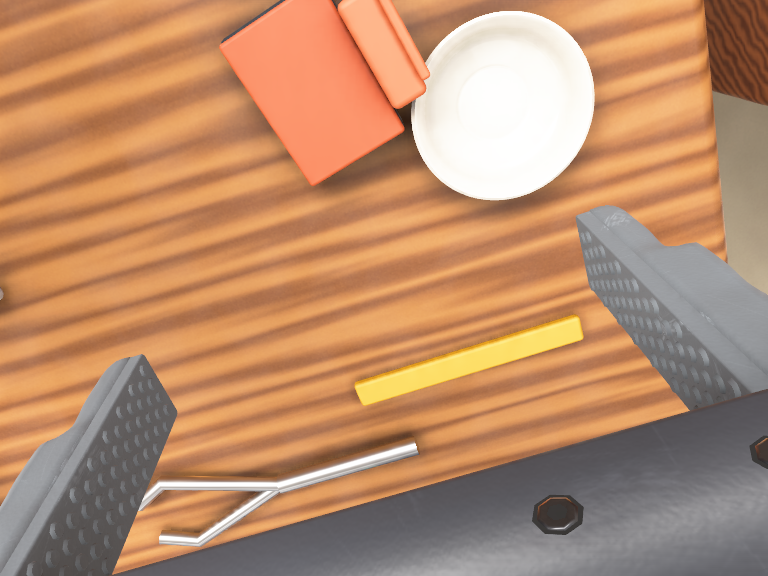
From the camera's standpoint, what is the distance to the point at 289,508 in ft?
1.781

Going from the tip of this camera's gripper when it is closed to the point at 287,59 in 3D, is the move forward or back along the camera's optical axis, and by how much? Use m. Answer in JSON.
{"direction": "forward", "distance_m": 0.197}

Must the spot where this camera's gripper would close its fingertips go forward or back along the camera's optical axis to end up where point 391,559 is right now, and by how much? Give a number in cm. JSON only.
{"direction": "back", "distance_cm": 9.6}

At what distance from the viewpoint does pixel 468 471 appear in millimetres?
535

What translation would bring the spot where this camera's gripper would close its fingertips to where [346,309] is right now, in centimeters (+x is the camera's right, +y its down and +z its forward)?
(-2.3, 0.8, 30.6)

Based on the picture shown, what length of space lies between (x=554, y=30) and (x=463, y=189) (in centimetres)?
10.4

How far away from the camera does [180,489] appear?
0.512 m

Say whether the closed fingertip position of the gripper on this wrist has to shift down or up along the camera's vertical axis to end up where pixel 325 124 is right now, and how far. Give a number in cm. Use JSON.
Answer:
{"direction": "up", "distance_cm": 10.5}

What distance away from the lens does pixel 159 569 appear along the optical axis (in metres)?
0.069

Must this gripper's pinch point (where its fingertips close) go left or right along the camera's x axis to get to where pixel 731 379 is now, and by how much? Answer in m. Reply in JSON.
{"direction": "right", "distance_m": 0.053}

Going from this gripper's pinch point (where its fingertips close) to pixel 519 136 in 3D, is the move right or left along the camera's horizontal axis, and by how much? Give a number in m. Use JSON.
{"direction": "right", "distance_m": 0.093}

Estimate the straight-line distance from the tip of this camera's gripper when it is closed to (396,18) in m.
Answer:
0.229

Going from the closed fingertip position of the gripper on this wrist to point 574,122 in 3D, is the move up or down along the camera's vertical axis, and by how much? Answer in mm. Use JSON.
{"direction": "up", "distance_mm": 110}

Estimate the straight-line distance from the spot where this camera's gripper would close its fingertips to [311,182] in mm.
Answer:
244

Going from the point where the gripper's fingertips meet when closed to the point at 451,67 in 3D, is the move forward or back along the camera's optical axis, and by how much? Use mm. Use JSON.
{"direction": "forward", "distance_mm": 224}

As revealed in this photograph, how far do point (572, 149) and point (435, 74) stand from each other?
96 millimetres

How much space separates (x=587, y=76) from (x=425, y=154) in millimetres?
104

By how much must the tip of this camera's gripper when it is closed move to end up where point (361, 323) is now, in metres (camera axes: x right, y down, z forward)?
(-0.012, 0.019, 0.312)

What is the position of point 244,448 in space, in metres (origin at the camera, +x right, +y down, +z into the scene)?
(-0.115, 0.132, 0.512)

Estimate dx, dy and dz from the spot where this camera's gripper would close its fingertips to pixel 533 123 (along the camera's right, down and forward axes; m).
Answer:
(0.101, -0.114, 0.244)
